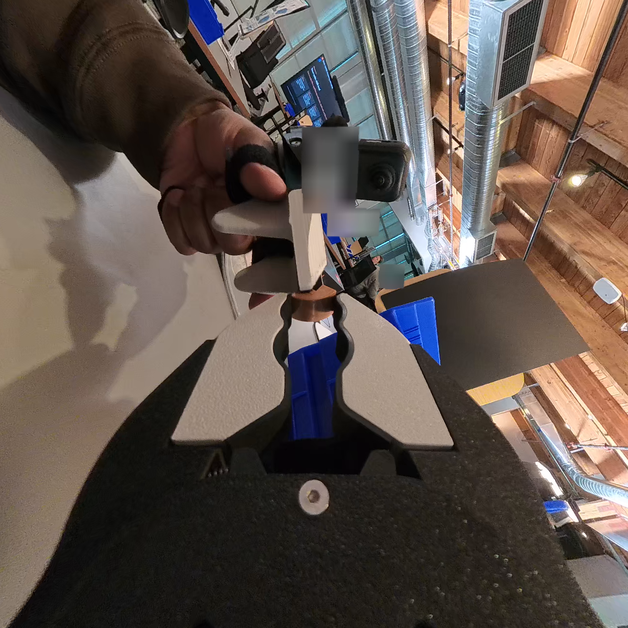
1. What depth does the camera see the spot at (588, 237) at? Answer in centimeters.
294.1 cm
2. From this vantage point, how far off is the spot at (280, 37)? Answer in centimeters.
308.2 cm
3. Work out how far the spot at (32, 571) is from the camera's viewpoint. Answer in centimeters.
11.1 cm
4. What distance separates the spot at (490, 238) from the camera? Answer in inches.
163.0 in
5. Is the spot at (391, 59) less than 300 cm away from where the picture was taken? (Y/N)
N
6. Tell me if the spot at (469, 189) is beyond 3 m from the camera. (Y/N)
Y
